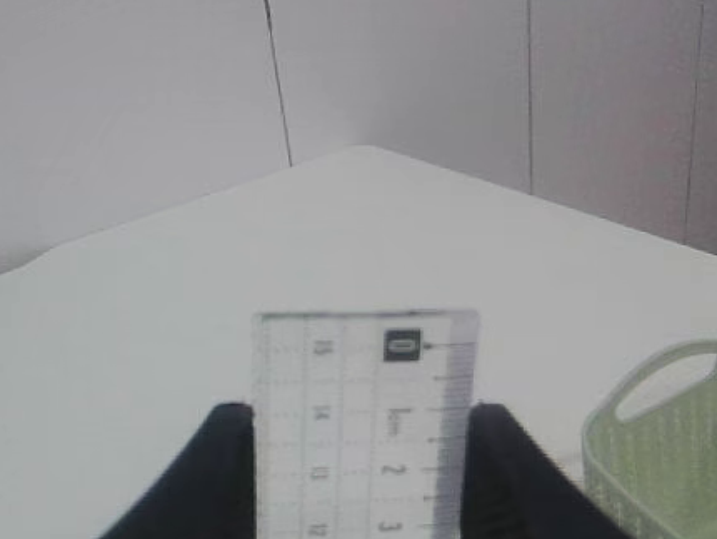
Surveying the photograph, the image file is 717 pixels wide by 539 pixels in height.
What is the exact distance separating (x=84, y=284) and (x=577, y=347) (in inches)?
16.65

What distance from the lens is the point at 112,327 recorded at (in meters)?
0.643

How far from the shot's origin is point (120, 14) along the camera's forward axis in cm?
76.1

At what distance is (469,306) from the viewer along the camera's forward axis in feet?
2.020

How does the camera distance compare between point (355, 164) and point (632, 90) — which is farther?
point (632, 90)

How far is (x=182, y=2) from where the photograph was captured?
78.9 centimetres

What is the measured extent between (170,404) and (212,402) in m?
0.029

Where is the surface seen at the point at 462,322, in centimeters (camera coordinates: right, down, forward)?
(1.5, 0.8, 11.6)

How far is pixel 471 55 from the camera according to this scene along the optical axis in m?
1.016

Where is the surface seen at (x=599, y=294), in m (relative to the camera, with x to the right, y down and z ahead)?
(0.177, 0.018, 0.610)

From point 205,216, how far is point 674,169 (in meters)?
0.854

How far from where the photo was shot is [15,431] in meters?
0.535

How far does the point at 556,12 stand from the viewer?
1.072m

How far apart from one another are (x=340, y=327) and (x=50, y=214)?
73.6 cm

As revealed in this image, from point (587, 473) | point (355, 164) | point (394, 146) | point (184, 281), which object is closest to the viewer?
point (587, 473)

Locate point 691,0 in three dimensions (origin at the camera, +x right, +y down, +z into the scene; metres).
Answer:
(0.491, -0.397, 1.221)

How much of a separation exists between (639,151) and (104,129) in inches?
33.04

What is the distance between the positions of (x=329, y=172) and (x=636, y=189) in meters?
0.622

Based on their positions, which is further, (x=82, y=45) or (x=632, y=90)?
(x=632, y=90)

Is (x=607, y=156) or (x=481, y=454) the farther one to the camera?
(x=607, y=156)

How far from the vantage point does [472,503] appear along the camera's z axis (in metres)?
0.110

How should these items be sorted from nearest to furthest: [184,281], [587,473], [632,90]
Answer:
[587,473], [184,281], [632,90]

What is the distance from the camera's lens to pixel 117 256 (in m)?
0.765
